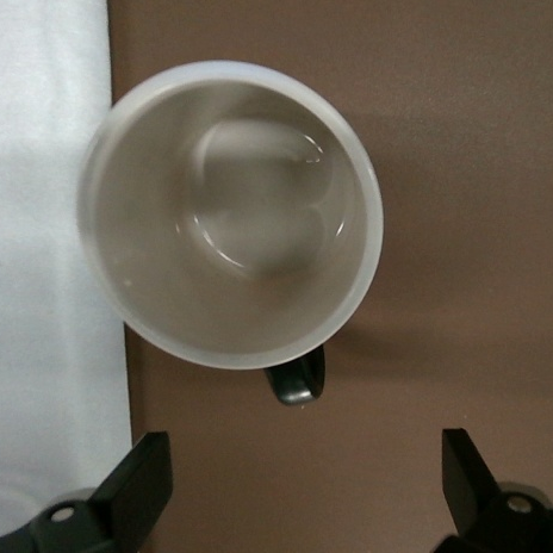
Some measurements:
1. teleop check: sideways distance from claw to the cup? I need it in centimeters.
4.0 to the left
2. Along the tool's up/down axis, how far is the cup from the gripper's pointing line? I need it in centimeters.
8.2 up
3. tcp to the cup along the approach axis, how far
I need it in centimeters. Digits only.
6.9
